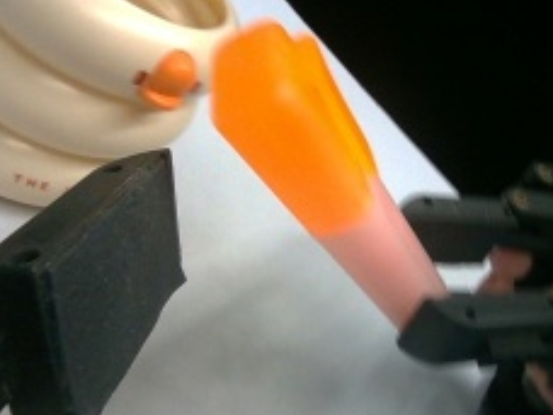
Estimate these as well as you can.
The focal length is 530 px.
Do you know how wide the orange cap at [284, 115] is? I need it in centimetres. I'd say 2.1 cm.
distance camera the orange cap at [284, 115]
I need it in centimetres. I'd estimate 8.9 cm.
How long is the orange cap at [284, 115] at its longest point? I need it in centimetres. Somewhere around 4.3 cm.
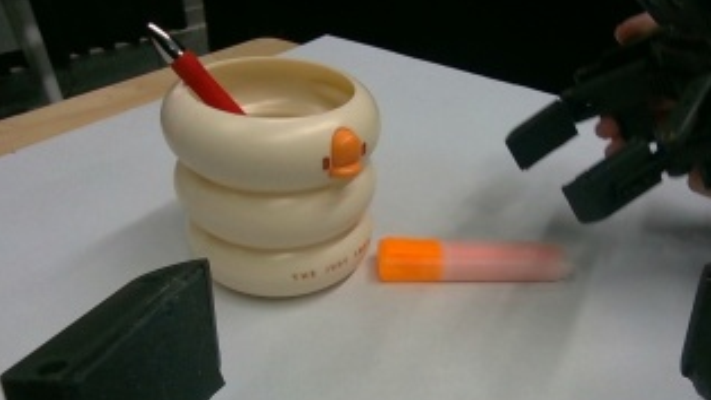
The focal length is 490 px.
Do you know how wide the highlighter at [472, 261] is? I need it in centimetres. I'd say 2.3 cm.
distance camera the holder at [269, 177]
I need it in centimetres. I'd estimate 21.0 cm.
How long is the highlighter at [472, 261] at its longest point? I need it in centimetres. Somewhere around 11.5 cm.
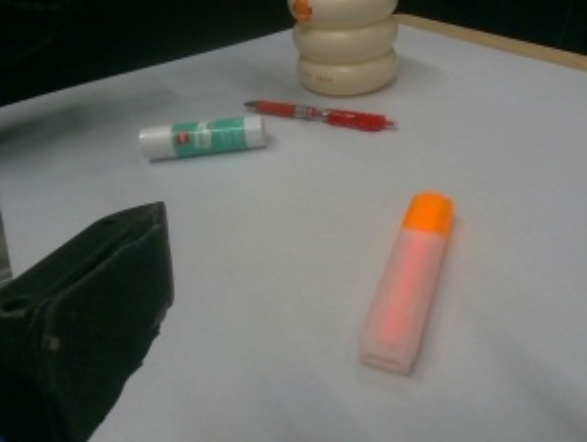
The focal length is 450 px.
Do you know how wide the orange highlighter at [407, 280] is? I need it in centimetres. I'd say 2.7 cm.
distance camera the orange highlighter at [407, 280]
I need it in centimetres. I'd estimate 21.7 cm.
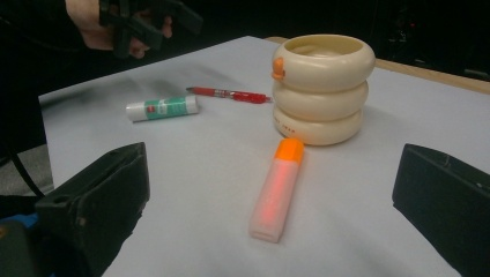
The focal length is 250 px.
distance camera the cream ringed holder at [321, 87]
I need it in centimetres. I'd estimate 23.2 cm.
